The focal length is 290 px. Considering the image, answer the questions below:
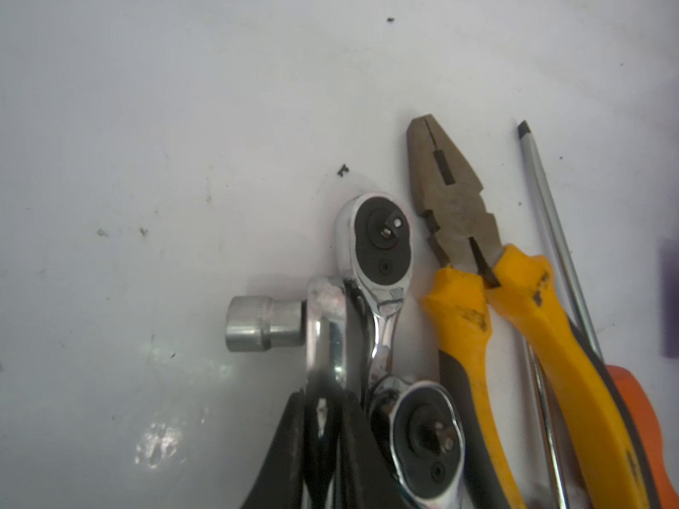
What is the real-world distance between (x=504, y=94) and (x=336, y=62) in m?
0.079

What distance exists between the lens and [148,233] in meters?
0.098

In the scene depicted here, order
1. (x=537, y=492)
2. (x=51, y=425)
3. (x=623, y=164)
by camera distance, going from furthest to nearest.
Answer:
(x=623, y=164)
(x=537, y=492)
(x=51, y=425)

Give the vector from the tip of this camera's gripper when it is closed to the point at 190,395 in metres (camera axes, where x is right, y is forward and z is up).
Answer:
(-0.045, 0.002, 0.003)

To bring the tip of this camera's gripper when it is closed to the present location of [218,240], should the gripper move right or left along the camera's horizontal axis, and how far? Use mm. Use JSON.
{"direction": "left", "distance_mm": 38}

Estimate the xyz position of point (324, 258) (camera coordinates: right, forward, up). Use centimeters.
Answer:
(-0.6, 11.1, -0.1)

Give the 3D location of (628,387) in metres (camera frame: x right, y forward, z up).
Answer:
(0.106, 0.113, -0.046)

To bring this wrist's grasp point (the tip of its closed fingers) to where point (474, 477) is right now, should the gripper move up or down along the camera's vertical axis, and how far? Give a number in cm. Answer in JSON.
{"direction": "down", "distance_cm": 1.9}

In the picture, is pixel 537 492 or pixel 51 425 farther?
pixel 537 492

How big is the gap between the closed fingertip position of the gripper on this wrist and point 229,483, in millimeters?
40

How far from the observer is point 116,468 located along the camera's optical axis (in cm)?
9.1

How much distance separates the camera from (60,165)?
9.3 centimetres

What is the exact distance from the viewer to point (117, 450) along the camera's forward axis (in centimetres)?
9.1

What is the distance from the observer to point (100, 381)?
9.1 cm

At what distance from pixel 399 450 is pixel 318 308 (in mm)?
46

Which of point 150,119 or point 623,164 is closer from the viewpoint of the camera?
point 150,119

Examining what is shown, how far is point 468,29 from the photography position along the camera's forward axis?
0.133m

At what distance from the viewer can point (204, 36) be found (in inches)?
4.22

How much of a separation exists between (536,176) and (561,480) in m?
0.119

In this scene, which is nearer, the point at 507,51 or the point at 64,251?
the point at 64,251

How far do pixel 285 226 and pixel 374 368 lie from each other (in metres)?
0.057

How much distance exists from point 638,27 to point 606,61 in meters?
0.031

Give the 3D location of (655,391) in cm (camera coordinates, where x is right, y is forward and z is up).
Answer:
(14.1, 13.7, -5.7)

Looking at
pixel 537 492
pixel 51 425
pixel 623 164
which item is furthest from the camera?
pixel 623 164

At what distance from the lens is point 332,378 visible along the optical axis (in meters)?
0.083

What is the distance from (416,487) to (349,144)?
0.113 meters

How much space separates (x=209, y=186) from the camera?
10.3cm
